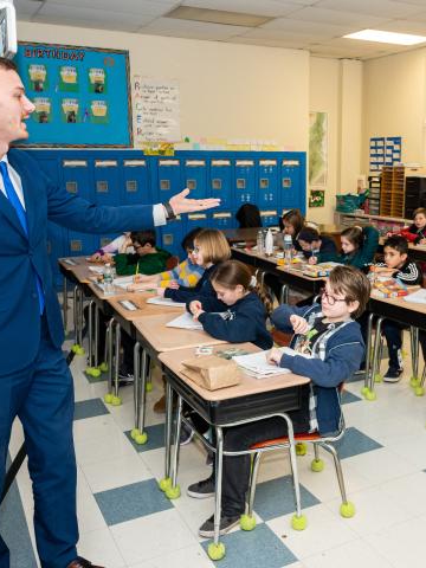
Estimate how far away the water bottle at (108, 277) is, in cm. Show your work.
Edges: (108, 263), (107, 295)
Actual size: about 20.9 cm
Apparent size = sqrt((108 - 107)^2 + (295 - 263)^2) = 32 px
Focal length: about 600 px
Depth = focal length * actual size / apparent size = 600 * 20.9 / 32 = 391.9 cm
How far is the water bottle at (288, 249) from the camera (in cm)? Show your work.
Edges: (287, 234), (289, 265)
Actual size: about 30.5 cm
Apparent size = sqrt((289 - 287)^2 + (265 - 234)^2) = 31 px
Depth = focal length * actual size / apparent size = 600 * 30.5 / 31 = 590.3 cm
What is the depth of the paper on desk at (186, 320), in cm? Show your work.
Edges: (166, 323), (202, 327)
Actual size: about 18.9 cm
Apparent size = sqrt((202 - 166)^2 + (327 - 323)^2) = 36 px
Depth = focal length * actual size / apparent size = 600 * 18.9 / 36 = 315.0 cm
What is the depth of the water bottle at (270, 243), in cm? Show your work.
Edges: (269, 229), (269, 255)
Actual size: about 26.3 cm
Apparent size = 255 - 229 = 26 px
Depth = focal length * actual size / apparent size = 600 * 26.3 / 26 = 606.9 cm
